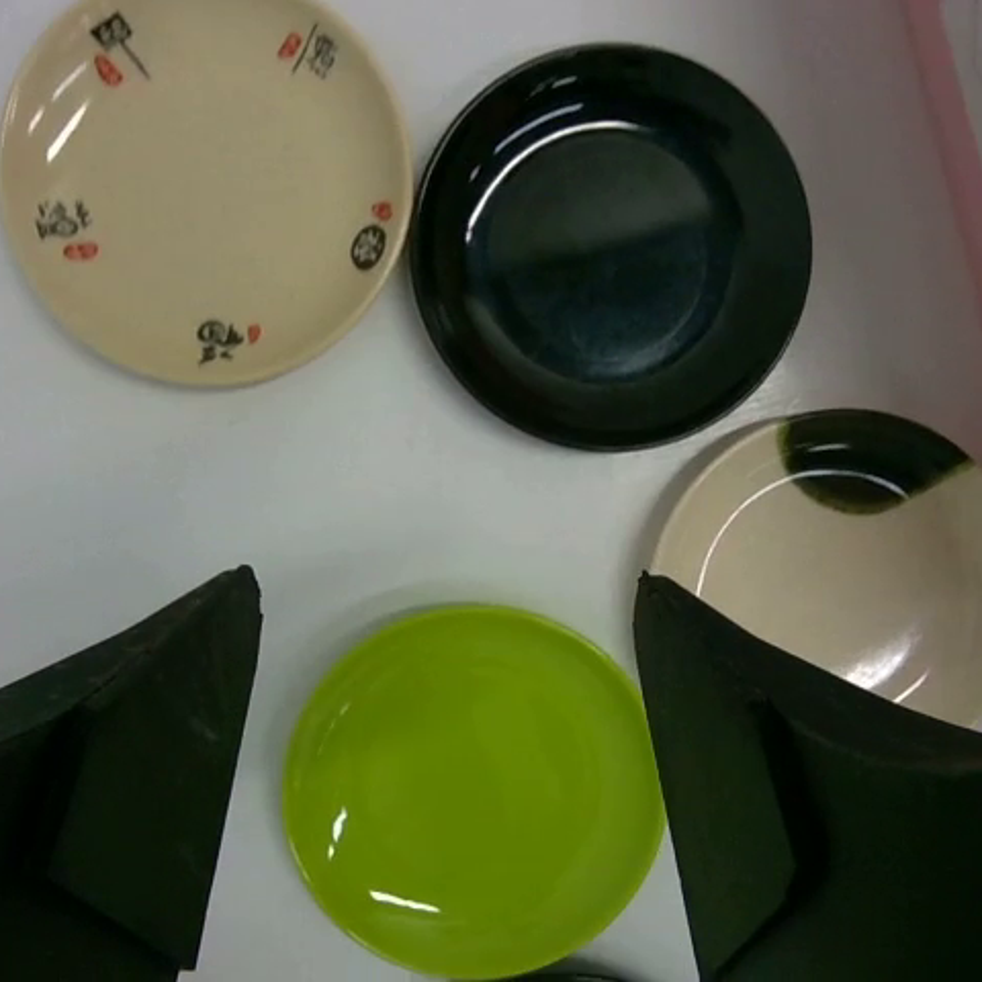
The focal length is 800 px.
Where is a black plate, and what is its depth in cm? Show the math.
Position in the image: (612, 240)
Opposite edges: (469, 389), (752, 105)
Apparent size = √((752 − 469)² + (389 − 105)²) = 401 px
Physical size ≈ 15.1 cm
Distance = focal length × physical size ÷ apparent size = 800 × 15.1 ÷ 401 = 30.1 cm
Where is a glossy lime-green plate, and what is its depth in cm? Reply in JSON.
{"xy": [471, 792], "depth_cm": 32.4}
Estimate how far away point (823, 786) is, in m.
0.070
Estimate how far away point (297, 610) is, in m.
0.321
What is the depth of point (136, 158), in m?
0.305
